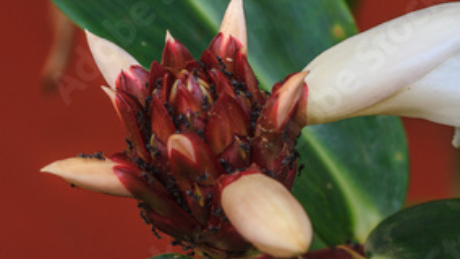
> So how far away from us is the cream colored bud near (89, 175) in this picture? Tell me briefly.
Its depth is about 0.296 m.
> What distance is the crepe ginger flower near (384, 68) from the camera at? Tell me briefly.
The depth is 0.303 m.
> Depth check: which is nearer the camera, the spot at pixel (282, 7) or the spot at pixel (217, 248)? Tell me briefly.
Should be the spot at pixel (217, 248).
> Report the depth value at the spot at pixel (154, 152). Tell me briefly.
The spot at pixel (154, 152) sits about 0.298 m away.
> Find the depth of the spot at pixel (157, 199). Tell me briefly.
Estimated at 0.299 m.
> Find the real distance, not the image one, between the spot at pixel (217, 248) and the cream colored bud near (89, 175). Tell me briefly.
Best guess: 0.035 m.
